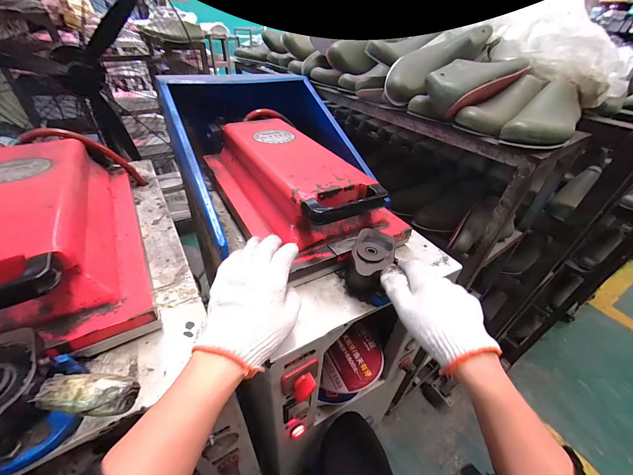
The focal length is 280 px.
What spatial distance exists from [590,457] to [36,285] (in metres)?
1.755

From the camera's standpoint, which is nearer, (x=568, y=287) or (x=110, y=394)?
(x=110, y=394)

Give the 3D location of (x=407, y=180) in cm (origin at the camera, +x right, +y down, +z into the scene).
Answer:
(24.9, -15.4, 75.0)

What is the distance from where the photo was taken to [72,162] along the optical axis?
49.5 cm

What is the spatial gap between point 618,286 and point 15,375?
2.679 meters

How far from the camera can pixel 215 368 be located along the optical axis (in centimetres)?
24.4

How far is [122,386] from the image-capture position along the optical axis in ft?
0.859

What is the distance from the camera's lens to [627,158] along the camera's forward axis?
1.752ft

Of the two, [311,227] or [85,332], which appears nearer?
[85,332]

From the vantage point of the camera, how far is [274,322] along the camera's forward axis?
291 mm

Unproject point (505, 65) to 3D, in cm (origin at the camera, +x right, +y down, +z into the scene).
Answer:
(36.2, -33.0, 52.8)

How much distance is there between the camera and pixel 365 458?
0.554m

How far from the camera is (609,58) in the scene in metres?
0.500

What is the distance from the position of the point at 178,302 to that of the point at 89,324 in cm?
11.0

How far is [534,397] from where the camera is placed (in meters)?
1.217

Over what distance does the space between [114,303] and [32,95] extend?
53.41 inches

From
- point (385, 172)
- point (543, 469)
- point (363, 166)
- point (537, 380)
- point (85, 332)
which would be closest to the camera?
point (543, 469)

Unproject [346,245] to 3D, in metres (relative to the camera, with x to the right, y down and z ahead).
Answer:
(0.051, 0.014, 0.470)

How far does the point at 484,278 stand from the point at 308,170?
2.282ft

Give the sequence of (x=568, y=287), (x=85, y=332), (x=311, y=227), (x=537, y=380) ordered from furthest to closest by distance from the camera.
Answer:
(x=537, y=380), (x=568, y=287), (x=311, y=227), (x=85, y=332)

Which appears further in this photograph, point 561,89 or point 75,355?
point 561,89

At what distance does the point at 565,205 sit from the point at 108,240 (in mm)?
941

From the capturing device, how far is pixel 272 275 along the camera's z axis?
0.320 metres
